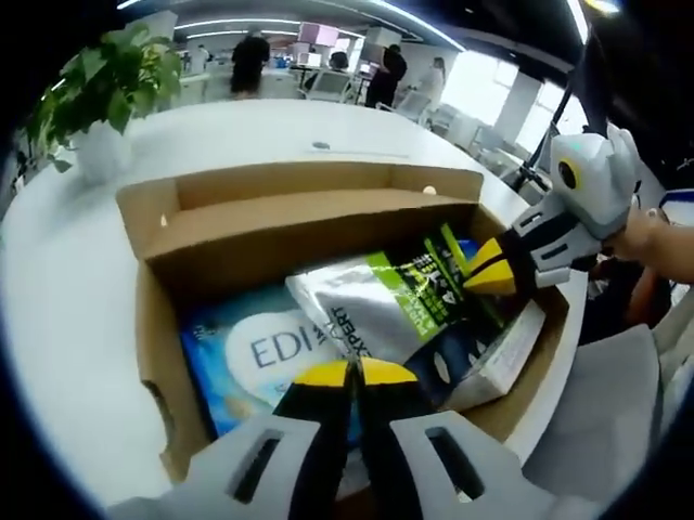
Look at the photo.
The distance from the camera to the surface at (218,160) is 31.3 cm.
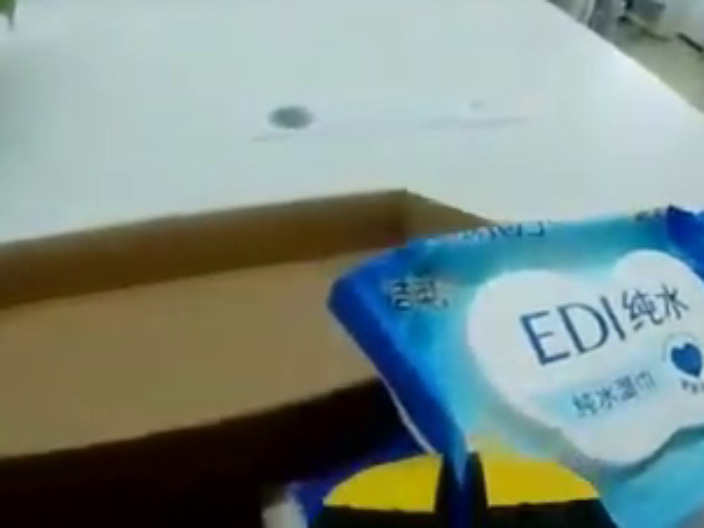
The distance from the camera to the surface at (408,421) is 12.7 cm.
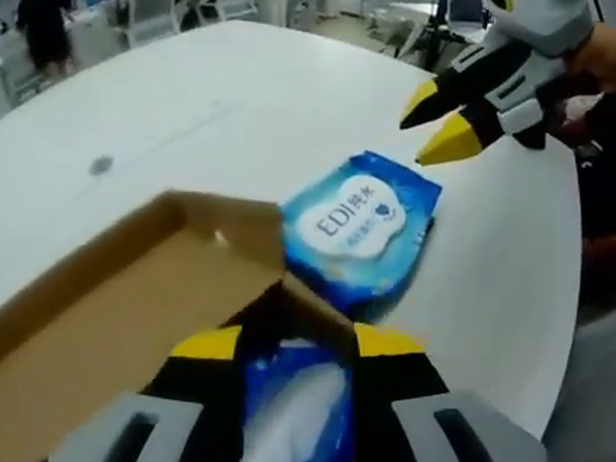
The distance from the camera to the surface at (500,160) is 39.3 cm.
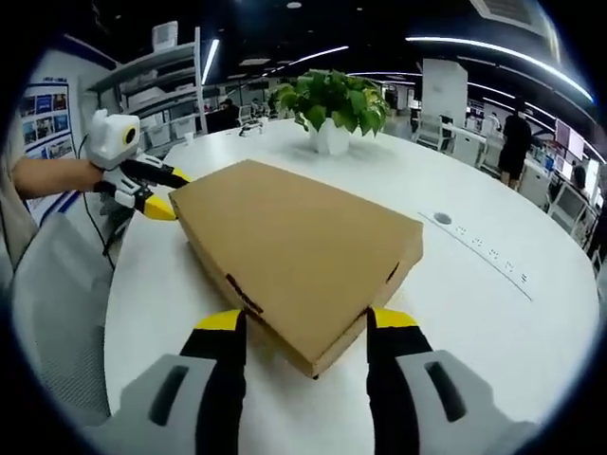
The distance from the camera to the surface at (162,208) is 20.8 cm.
